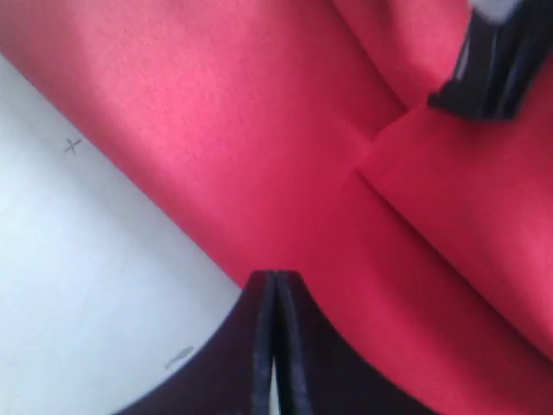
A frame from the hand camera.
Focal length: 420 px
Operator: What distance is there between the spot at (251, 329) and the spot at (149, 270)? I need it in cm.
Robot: 11
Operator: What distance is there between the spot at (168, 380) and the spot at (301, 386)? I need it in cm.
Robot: 2
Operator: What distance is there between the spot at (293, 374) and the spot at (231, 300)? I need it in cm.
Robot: 12
